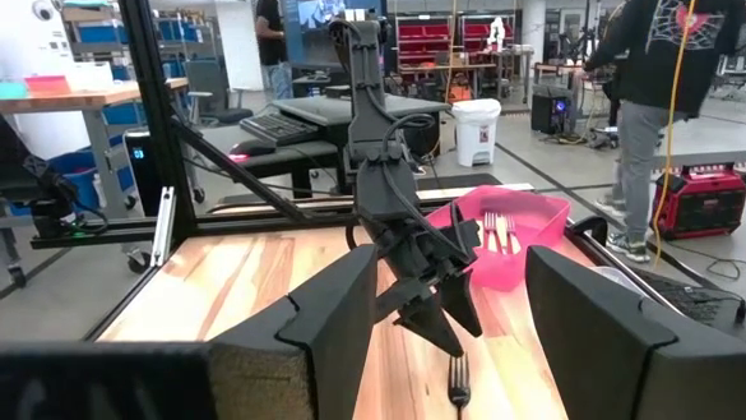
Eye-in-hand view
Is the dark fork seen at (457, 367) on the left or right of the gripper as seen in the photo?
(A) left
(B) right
B
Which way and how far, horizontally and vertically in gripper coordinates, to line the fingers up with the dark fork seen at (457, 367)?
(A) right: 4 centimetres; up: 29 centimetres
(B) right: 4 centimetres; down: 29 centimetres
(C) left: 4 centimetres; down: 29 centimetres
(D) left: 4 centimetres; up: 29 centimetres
B
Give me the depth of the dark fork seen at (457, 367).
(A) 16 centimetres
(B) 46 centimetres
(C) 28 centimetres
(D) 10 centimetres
B
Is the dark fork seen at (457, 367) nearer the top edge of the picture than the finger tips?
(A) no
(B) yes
A
